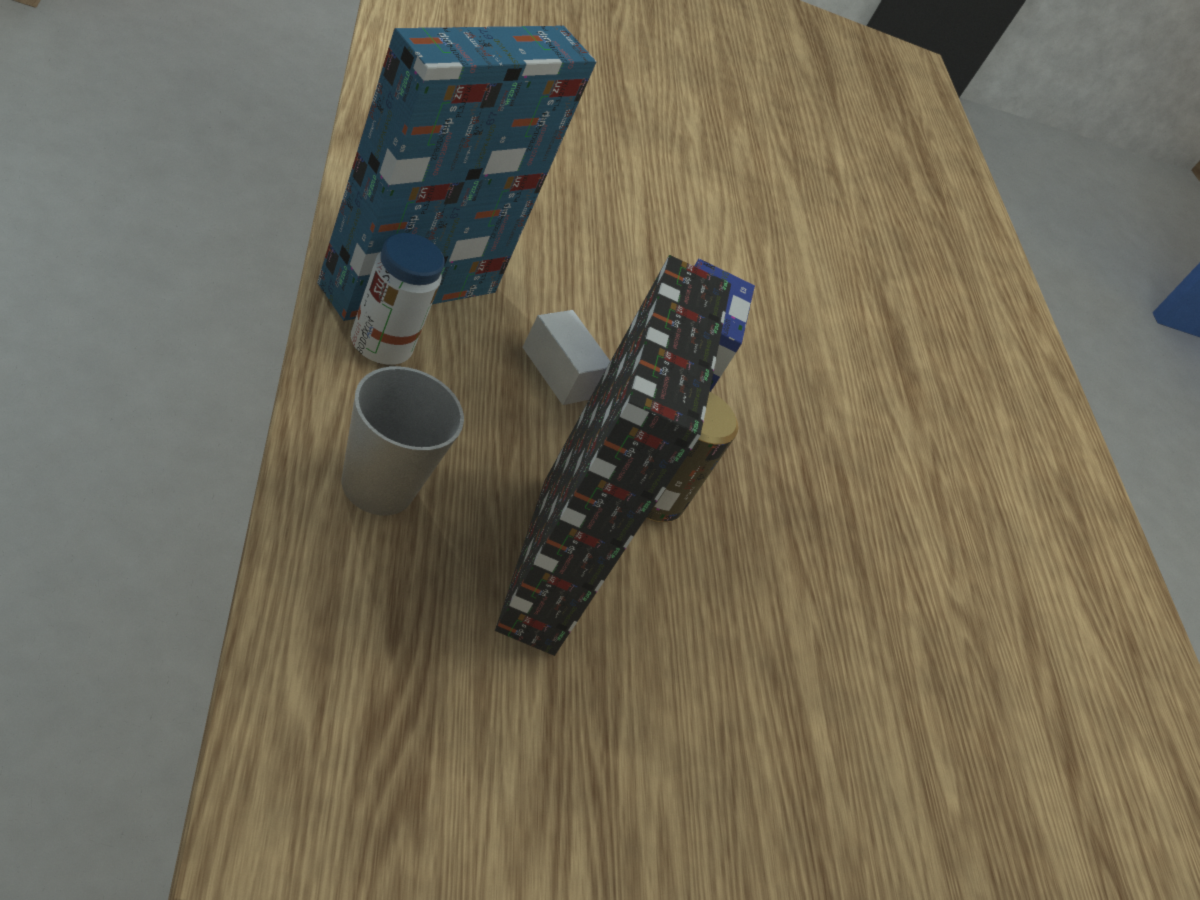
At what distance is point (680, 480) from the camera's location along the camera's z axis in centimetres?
111.4

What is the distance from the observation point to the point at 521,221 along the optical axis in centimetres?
122.0

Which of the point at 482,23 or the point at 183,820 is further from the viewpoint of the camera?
the point at 482,23

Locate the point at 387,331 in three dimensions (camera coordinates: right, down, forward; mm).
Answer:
(-193, -107, 1121)

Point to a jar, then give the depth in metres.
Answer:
(397, 298), 1.093 metres

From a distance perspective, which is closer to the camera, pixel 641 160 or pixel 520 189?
pixel 520 189

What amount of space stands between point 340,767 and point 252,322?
137.1cm

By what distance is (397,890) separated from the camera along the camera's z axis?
2.735 feet

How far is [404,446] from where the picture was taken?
3.150 ft

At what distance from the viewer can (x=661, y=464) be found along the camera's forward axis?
0.849m

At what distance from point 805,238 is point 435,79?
0.729 meters

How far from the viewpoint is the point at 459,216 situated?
1156 mm

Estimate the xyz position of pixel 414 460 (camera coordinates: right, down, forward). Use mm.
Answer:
(-146, 8, 975)

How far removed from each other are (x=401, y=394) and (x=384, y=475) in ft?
0.258

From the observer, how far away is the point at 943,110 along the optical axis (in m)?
2.057

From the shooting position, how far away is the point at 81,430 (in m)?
1.829

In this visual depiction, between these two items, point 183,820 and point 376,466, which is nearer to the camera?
point 376,466

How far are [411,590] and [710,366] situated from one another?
1.028ft
